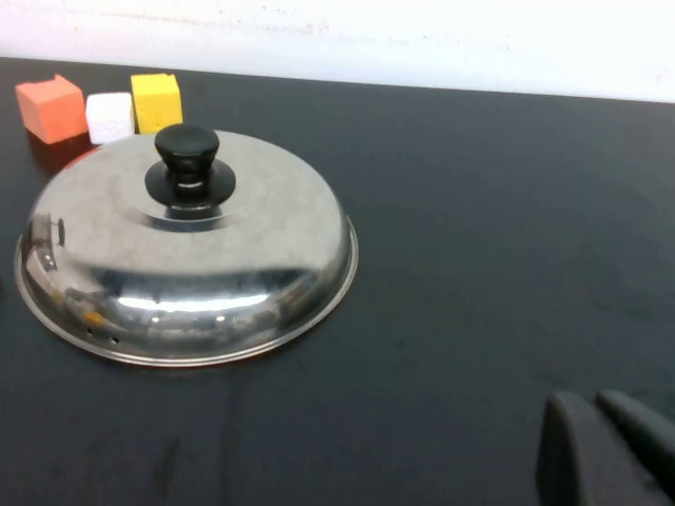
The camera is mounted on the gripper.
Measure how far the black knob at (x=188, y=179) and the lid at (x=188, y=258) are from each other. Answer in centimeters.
5.4 cm
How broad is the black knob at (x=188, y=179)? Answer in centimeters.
4.7 cm
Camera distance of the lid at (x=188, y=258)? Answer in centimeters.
35.6 cm
